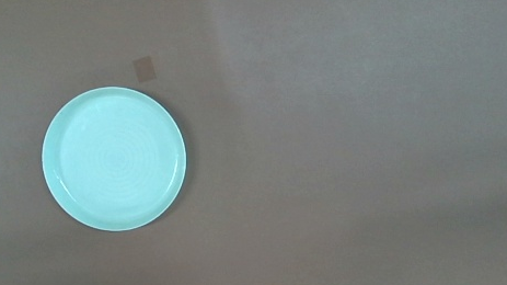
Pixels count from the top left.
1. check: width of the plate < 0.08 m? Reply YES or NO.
NO.
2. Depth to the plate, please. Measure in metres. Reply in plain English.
The camera sees the plate at a depth of 0.557 m.
